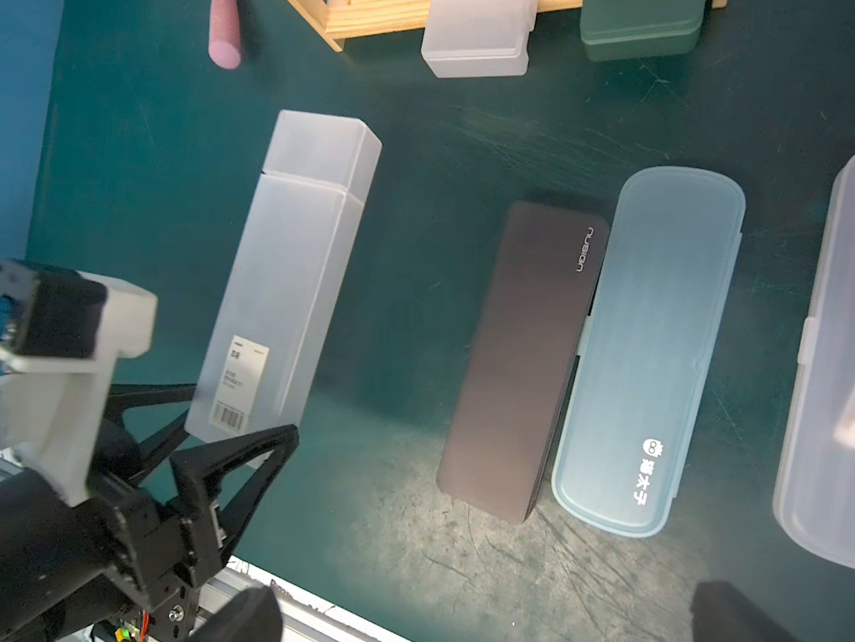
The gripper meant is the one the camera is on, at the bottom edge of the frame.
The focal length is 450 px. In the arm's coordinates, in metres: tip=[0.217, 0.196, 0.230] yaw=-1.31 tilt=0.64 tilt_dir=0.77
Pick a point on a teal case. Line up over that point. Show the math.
Teal case: at (646, 346)
Where the gripper would land: (585, 480)
Error right in the picture ≈ 0.038 m
Error up in the picture ≈ 0.080 m
Picture right, in the arm's axes = (cos(yaw), sin(yaw)) = (cos(-1.31), sin(-1.31)) = (0.258, -0.966)
Picture up, in the arm's axes = (-sin(yaw), cos(yaw)) = (0.966, 0.258)
Move = error right × picture right + error up × picture up = 0.038 × (0.258, -0.966) + 0.080 × (0.966, 0.258) = (0.087, -0.016) m
New position = tip + move = (0.217, 0.196) + (0.087, -0.016) = (0.304, 0.180) m
Distance to move = √(0.087² + (-0.016)²) = 0.088 m
Lined up to begin with (within 0.02 m)? 0.088 ≥ 0.02, so no
